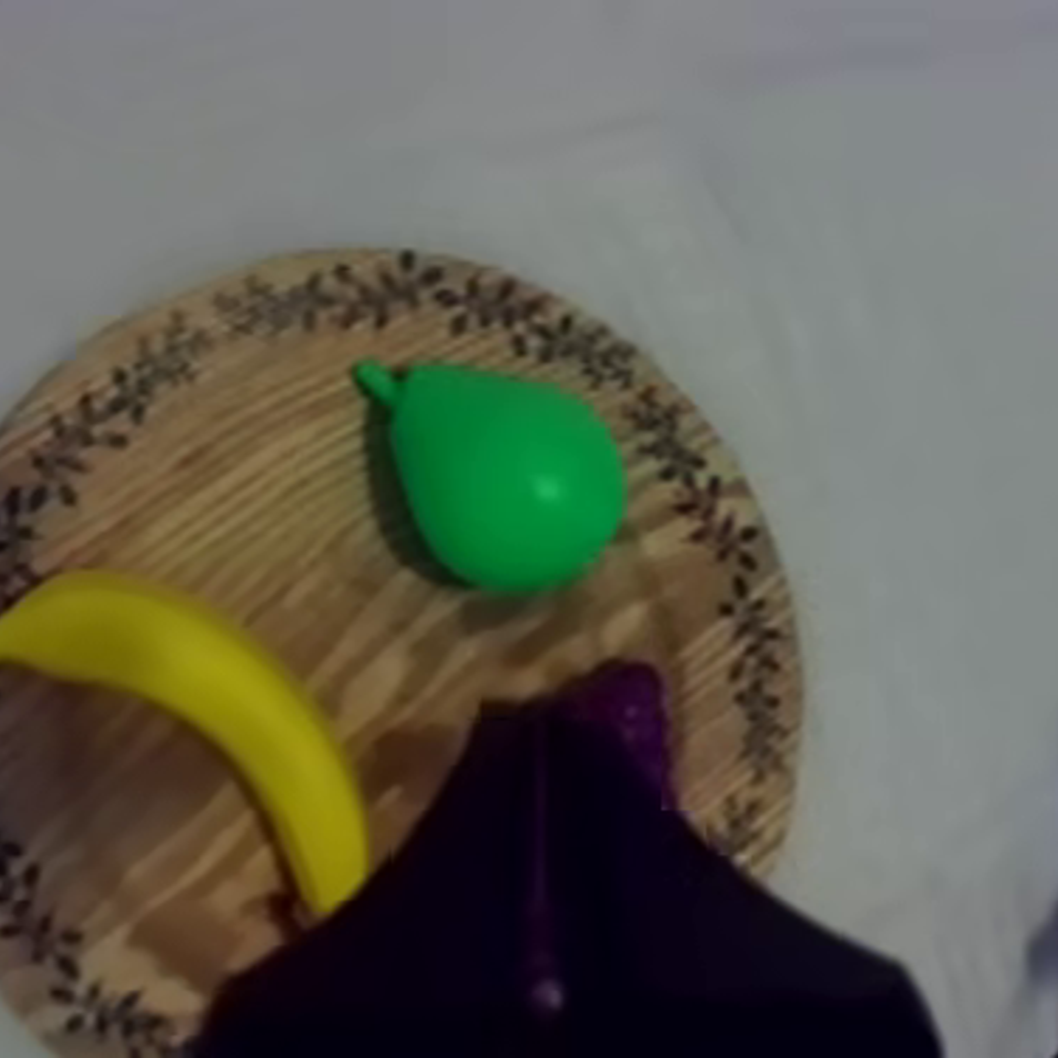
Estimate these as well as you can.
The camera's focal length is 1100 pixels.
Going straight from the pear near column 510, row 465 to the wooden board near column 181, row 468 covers 112 millimeters.
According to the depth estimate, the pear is 346 millimeters from the camera.
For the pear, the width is 68 millimeters.
